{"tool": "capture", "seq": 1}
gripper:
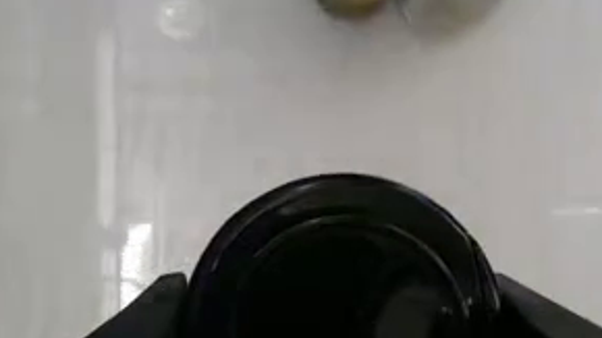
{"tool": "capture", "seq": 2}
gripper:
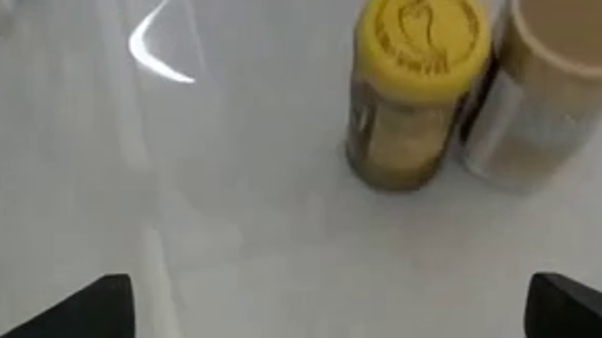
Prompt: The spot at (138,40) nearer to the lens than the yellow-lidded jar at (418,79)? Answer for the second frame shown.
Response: No

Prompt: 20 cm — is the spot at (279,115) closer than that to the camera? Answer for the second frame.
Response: No

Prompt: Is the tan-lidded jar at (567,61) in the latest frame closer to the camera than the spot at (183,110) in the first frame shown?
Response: Yes

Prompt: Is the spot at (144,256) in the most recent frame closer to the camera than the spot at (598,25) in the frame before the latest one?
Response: Yes

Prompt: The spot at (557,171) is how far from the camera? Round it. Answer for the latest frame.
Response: Around 32 cm

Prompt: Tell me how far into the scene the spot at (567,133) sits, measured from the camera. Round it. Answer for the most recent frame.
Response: Around 28 cm

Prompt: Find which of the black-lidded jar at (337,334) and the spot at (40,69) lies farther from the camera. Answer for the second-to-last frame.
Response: The spot at (40,69)

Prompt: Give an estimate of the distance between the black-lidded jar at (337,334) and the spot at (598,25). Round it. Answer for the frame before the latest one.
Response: Around 42 cm

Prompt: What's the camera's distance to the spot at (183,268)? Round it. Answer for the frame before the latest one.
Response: Around 39 cm

